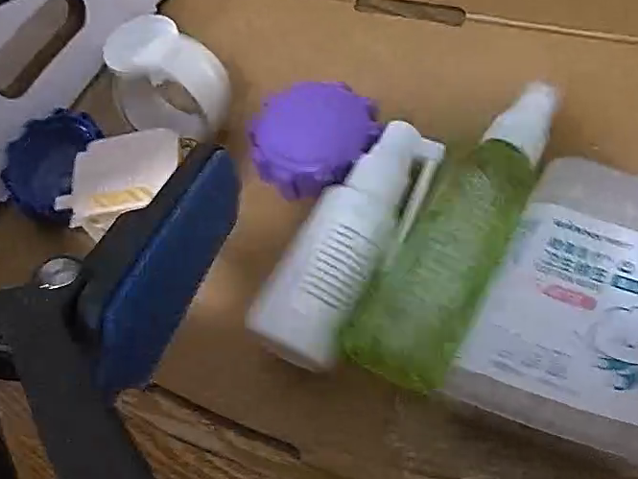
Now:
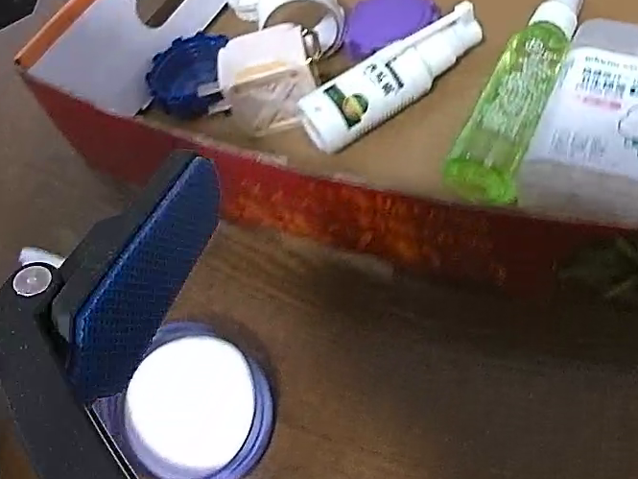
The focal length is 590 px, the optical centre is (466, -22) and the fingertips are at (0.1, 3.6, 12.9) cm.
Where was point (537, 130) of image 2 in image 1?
[476, 322]
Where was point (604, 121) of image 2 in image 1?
[572, 326]
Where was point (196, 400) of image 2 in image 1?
out of view
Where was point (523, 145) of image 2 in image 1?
[453, 340]
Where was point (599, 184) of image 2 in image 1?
[554, 418]
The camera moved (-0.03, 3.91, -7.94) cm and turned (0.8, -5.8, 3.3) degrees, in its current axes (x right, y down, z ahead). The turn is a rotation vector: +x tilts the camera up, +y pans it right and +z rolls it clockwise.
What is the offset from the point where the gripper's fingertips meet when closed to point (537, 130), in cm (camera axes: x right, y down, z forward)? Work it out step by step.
In image 1: (476, 322)
Lens distortion: too large to triangulate
Estimated depth ≈ 20.9 cm
Right of the camera = (x − centre x) × depth / focal length = (537 − 466) × 20.9 / 590 = 2.5 cm
Down from the camera = (y − centre y) × depth / focal length = (130 − (-22)) × 20.9 / 590 = 5.4 cm
From the fingertips = (right, down, depth) − fingertips = (2.5, 5.4, 20.9) − (0.1, 3.6, 12.9) = (2.4, 1.8, 8.0) cm
Between the fingers? no
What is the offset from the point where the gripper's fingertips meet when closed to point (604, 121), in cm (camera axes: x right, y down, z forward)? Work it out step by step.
In image 1: (572, 326)
Lens distortion: too large to triangulate
Estimated depth ≈ 20.4 cm
Right of the camera ≈ 5.0 cm
Down from the camera ≈ 5.1 cm
From the fingertips = (right, down, depth) − fingertips = (5.0, 5.1, 20.4) − (0.1, 3.6, 12.9) = (4.9, 1.5, 7.5) cm
Between the fingers? no
